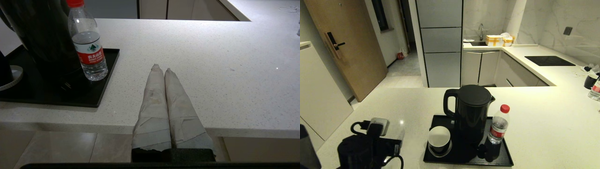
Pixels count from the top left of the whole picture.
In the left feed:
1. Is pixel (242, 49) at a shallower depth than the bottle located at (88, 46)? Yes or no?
No
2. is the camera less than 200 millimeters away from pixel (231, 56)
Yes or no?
No
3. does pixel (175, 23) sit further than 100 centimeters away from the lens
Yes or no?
No
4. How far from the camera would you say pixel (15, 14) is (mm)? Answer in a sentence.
In camera coordinates, pixel (15, 14) has a depth of 307 millimeters.
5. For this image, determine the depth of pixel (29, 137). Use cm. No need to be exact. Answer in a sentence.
From where the picture was taken, pixel (29, 137) is about 116 centimeters away.
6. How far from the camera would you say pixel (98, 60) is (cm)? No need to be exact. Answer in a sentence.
Pixel (98, 60) has a depth from the camera of 38 centimeters.
